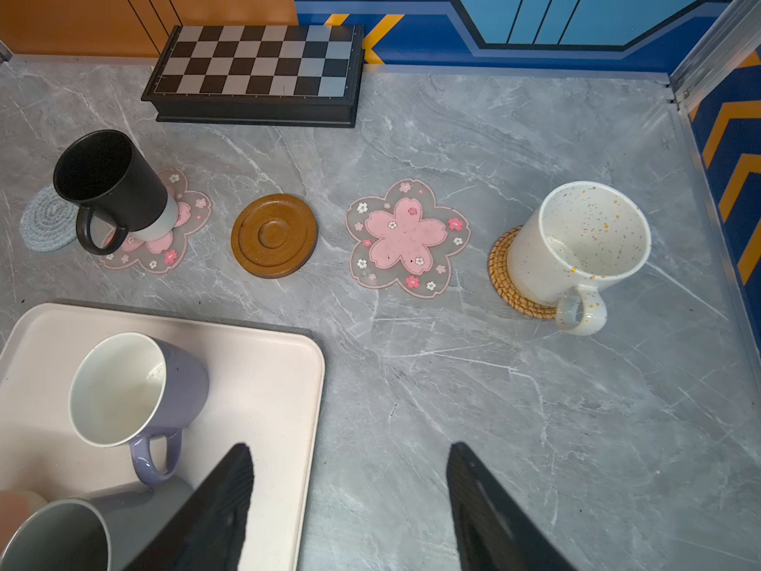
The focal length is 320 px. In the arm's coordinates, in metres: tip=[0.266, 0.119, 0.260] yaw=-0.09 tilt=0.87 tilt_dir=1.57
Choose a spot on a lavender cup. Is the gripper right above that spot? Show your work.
Lavender cup: at (139, 385)
Where the gripper would land: (370, 431)
Offset right in the image ≈ -0.242 m
Offset up in the image ≈ 0.042 m
Image right, in the arm's axes = (cos(yaw), sin(yaw)) = (cos(-0.09), sin(-0.09)) = (0.996, -0.090)
Image up, in the arm's axes = (-sin(yaw), cos(yaw)) = (0.090, 0.996)
Move = offset right * image right + offset up * image up = -0.242 * (0.996, -0.090) + 0.042 * (0.090, 0.996) = (-0.237, 0.064) m
Target = tip + move = (0.266, 0.119) + (-0.237, 0.064) = (0.029, 0.183) m
Distance to move = sqrt((-0.237)^2 + 0.064^2) = 0.245 m
Lined up (within 0.02 m)? 0.245 >= 0.02, so no
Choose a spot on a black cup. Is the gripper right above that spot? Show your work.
Black cup: at (104, 177)
Where the gripper would land: (370, 431)
Offset right in the image ≈ -0.308 m
Offset up in the image ≈ 0.263 m
Image right, in the arm's axes = (cos(yaw), sin(yaw)) = (cos(-0.09), sin(-0.09)) = (0.996, -0.090)
Image up, in the arm's axes = (-sin(yaw), cos(yaw)) = (0.090, 0.996)
Move = offset right * image right + offset up * image up = -0.308 * (0.996, -0.090) + 0.263 * (0.090, 0.996) = (-0.283, 0.290) m
Target = tip + move = (0.266, 0.119) + (-0.283, 0.290) = (-0.017, 0.409) m
Distance to move = sqrt((-0.283)^2 + 0.290^2) = 0.405 m
Lined up (within 0.02 m)? 0.405 >= 0.02, so no
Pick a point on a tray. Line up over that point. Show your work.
Tray: at (18, 447)
Where the gripper would land: (370, 431)
Offset right in the image ≈ -0.378 m
Offset up in the image ≈ -0.013 m
Image right, in the arm's axes = (cos(yaw), sin(yaw)) = (cos(-0.09), sin(-0.09)) = (0.996, -0.090)
Image up, in the arm's axes = (-sin(yaw), cos(yaw)) = (0.090, 0.996)
Move = offset right * image right + offset up * image up = -0.378 * (0.996, -0.090) + (-0.013) * (0.090, 0.996) = (-0.378, 0.021) m
Target = tip + move = (0.266, 0.119) + (-0.378, 0.021) = (-0.112, 0.140) m
Distance to move = sqrt((-0.378)^2 + 0.021^2) = 0.379 m
Already lined up (within 0.02 m)? 0.379 >= 0.02, so no
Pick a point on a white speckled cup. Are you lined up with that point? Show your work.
White speckled cup: at (583, 242)
Where the gripper would land: (370, 431)
Offset right in the image ≈ 0.234 m
Offset up in the image ≈ 0.171 m
Image right, in the arm's axes = (cos(yaw), sin(yaw)) = (cos(-0.09), sin(-0.09)) = (0.996, -0.090)
Image up, in the arm's axes = (-sin(yaw), cos(yaw)) = (0.090, 0.996)
Move = offset right * image right + offset up * image up = 0.234 * (0.996, -0.090) + 0.171 * (0.090, 0.996) = (0.248, 0.149) m
Target = tip + move = (0.266, 0.119) + (0.248, 0.149) = (0.514, 0.268) m
Distance to move = sqrt(0.248^2 + 0.149^2) = 0.289 m
Lined up (within 0.02 m)? 0.289 >= 0.02, so no
